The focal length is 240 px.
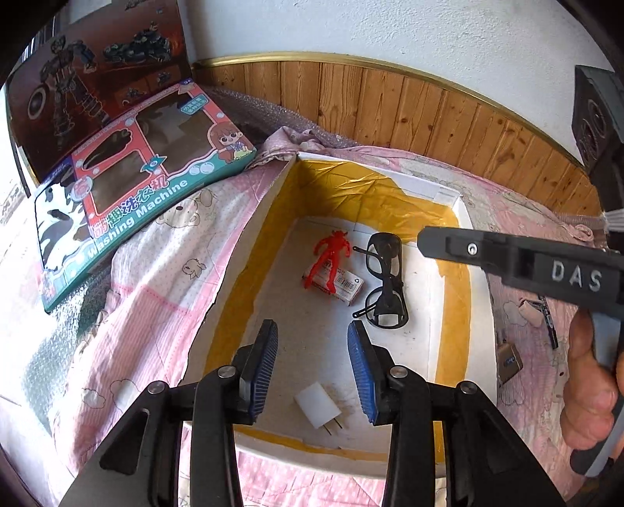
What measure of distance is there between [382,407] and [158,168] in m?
0.439

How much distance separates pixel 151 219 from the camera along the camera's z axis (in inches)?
12.07

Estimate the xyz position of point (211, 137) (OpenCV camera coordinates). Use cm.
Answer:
(-18.1, -23.0, 36.2)

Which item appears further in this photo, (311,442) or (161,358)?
(161,358)

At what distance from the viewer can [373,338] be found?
267 mm

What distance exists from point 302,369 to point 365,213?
227mm

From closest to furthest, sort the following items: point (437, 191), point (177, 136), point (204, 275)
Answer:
point (437, 191) → point (204, 275) → point (177, 136)

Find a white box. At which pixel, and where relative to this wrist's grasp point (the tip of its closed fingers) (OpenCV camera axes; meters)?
(463, 218), offset (0.180, -0.089, 0.109)

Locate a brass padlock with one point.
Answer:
(509, 361)

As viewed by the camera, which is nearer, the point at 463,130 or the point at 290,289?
the point at 290,289

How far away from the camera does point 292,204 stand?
0.321m

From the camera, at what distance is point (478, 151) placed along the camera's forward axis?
17.52 inches

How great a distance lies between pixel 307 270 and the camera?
12.05 inches

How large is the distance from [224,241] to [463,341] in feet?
1.103

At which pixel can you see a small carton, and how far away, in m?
(345,287), 0.290 m

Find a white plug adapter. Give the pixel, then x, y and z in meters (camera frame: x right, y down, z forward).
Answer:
[318,406], at (0.007, 0.139, 0.205)

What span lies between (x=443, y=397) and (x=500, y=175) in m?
0.680

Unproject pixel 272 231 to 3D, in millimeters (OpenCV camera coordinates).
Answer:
(-46, -39, 277)

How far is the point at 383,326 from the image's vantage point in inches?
10.30

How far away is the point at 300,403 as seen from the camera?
8.24 inches

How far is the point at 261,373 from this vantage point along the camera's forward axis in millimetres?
83
